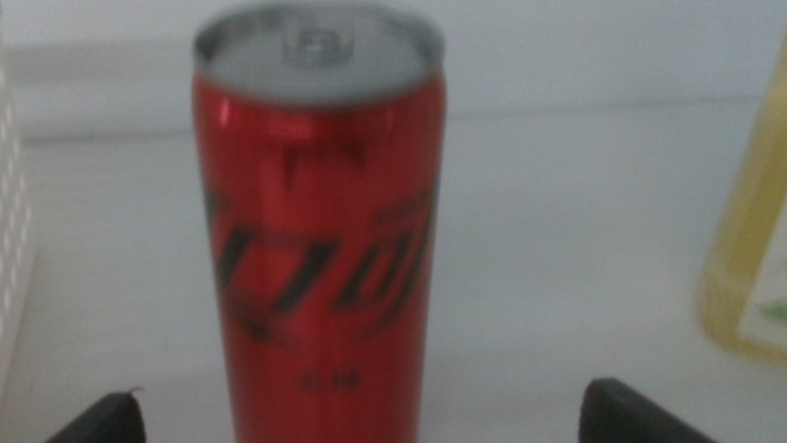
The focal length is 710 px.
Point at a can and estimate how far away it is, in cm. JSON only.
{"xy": [318, 258], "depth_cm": 14.7}
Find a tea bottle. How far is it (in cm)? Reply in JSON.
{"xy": [778, 211], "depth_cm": 24.9}
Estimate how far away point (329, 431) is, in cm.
18.1
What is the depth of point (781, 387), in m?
0.275
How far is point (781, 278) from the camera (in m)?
0.260
